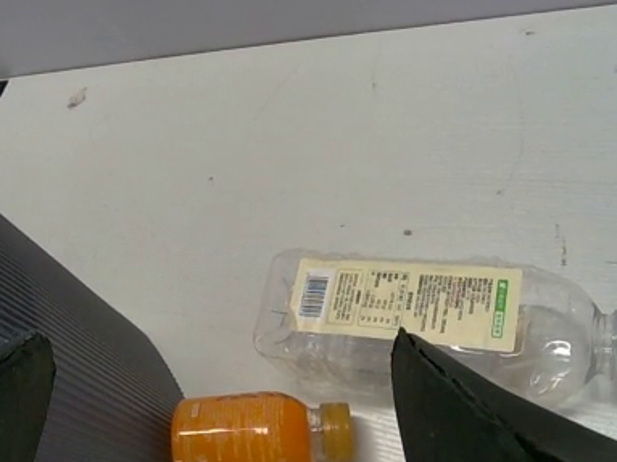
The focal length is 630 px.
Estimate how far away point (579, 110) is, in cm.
47.2
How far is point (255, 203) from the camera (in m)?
0.570
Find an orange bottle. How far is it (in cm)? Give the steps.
Location: (250, 440)
Endpoints: (173, 447), (351, 432)
Size in the image = √((351 - 173)² + (447 - 432)²) = 179 px
Actual size ≈ 11.5 cm
Distance from the camera = focal length · actual size / size in the image = 630 · 11.5 / 179 = 40.5 cm
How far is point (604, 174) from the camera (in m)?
0.442
